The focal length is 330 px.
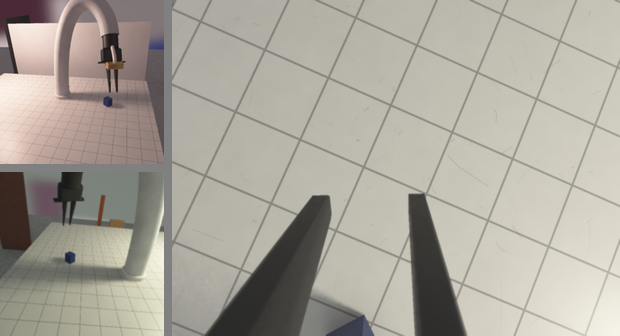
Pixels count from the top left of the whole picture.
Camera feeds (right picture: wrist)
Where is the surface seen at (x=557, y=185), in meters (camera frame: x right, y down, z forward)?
(0.122, 0.013, 0.245)

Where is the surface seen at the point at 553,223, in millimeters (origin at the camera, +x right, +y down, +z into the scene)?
(118, 41, 243)

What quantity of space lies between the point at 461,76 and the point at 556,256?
151mm

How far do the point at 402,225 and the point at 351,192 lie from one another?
0.044m

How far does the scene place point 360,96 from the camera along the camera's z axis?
9.41 inches

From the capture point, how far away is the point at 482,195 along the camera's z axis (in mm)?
241

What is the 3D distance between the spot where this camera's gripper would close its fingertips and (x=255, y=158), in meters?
0.156

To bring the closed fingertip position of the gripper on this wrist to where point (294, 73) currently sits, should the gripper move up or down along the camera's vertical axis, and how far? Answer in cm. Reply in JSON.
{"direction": "up", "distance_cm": 8.1}

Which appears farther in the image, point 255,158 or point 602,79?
point 602,79

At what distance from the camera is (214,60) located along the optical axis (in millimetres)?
234

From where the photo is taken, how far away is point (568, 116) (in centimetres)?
24.9

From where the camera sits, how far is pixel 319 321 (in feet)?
0.750

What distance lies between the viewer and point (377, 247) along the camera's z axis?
9.21 inches

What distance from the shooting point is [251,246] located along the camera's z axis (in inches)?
8.99

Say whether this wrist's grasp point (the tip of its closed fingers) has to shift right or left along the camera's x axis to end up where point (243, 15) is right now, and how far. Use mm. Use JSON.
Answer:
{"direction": "left", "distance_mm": 102}

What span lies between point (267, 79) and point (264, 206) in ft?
0.300

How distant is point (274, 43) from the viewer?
23.7cm

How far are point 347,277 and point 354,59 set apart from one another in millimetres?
158

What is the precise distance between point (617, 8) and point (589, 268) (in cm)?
20.3

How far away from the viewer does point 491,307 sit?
237 millimetres

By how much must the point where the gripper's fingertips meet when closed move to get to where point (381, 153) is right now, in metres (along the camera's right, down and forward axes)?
(-0.002, -0.023, 0.131)

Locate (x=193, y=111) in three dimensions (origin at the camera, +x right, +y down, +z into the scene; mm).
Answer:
(-143, -40, 231)
